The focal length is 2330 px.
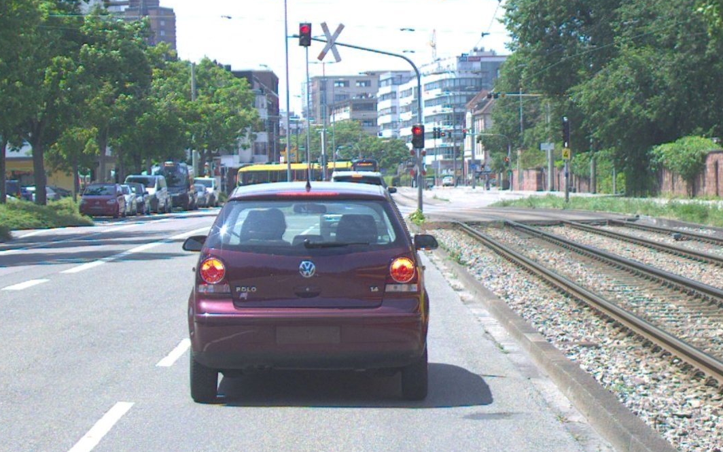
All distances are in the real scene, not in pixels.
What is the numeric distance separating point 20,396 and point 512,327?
317 inches

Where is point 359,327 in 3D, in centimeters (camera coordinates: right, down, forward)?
(-1, 64, 1474)

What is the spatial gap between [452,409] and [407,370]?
1.99 ft

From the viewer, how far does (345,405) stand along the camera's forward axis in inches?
603

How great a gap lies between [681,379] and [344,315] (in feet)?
10.7

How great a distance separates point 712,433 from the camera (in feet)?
44.2

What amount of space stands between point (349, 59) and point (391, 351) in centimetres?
5990

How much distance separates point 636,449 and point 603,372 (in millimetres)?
4285

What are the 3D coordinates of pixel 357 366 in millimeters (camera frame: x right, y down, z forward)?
(-25, 886, 14805)

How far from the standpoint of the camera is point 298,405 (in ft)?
50.4

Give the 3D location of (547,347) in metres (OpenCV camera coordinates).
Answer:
(1.56, 1.01, 19.52)

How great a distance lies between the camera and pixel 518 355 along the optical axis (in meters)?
19.9

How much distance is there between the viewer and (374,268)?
48.9ft

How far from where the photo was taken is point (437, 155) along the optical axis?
74399 millimetres

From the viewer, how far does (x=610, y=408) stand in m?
14.4

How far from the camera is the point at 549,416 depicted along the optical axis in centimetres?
1488

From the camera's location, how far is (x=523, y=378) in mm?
17535

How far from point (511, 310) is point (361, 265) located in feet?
34.0
